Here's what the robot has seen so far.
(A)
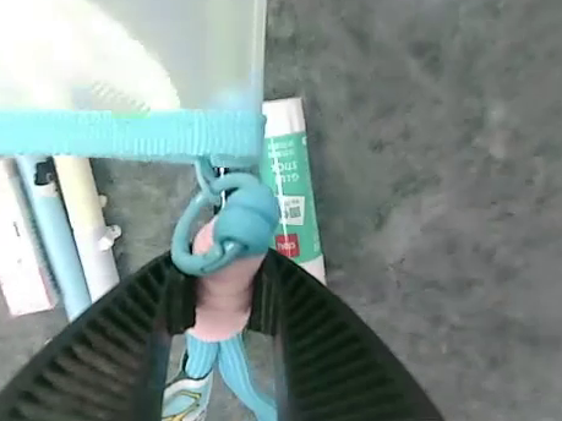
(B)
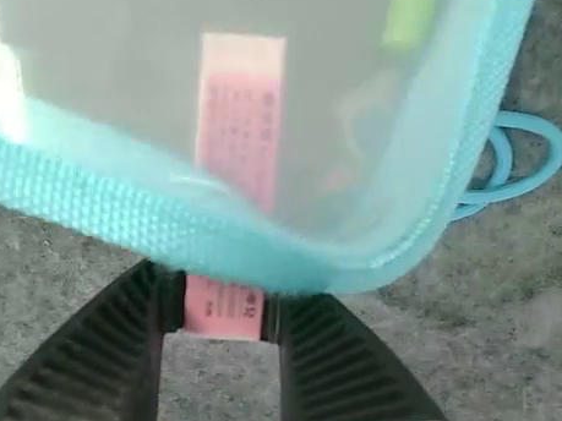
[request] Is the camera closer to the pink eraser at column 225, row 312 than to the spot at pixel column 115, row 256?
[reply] Yes.
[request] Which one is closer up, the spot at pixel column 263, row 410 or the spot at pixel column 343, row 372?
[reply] The spot at pixel column 343, row 372.
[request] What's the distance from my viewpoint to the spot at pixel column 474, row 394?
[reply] Around 0.263 m.
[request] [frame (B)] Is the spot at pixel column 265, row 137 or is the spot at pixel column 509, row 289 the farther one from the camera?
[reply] The spot at pixel column 509, row 289.
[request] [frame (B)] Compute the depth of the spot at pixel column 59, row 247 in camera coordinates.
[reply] Around 0.229 m.
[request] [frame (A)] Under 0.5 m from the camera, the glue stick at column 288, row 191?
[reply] Yes.
